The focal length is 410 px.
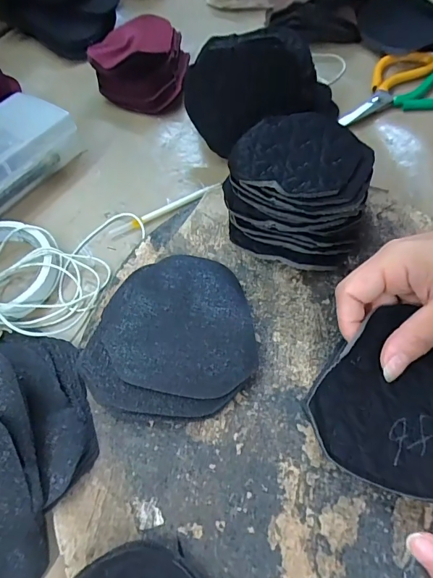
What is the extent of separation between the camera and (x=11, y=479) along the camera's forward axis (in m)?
0.209

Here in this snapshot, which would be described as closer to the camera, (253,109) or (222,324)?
(222,324)

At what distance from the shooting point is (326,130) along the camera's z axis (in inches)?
12.50

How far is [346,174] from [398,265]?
0.282ft

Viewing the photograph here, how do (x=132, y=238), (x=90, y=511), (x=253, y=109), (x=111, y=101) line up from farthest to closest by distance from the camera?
(x=111, y=101)
(x=253, y=109)
(x=132, y=238)
(x=90, y=511)

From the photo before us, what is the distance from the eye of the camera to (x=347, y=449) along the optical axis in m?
0.230

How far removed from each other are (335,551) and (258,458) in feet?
0.192

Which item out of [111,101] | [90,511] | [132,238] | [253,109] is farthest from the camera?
[111,101]

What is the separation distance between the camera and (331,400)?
239mm

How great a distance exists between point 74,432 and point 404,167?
1.179 ft

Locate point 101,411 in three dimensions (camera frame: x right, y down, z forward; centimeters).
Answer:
(-7.0, 7.5, 24.9)

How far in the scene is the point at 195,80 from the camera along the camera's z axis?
1.164 ft

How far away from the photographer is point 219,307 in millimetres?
277

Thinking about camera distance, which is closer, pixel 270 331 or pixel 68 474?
pixel 68 474

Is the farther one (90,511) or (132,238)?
(132,238)

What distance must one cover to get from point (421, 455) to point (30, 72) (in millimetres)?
515

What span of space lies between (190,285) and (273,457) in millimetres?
124

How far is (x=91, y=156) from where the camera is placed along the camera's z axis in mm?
388

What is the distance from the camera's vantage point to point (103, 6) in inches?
17.80

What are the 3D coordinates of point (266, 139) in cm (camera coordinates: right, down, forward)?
(3.8, -11.3, 30.8)

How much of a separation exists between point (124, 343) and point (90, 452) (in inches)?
2.59

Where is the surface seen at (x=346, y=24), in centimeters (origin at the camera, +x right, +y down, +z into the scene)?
(15.2, -30.9, 47.6)

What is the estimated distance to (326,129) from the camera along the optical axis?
31.9cm
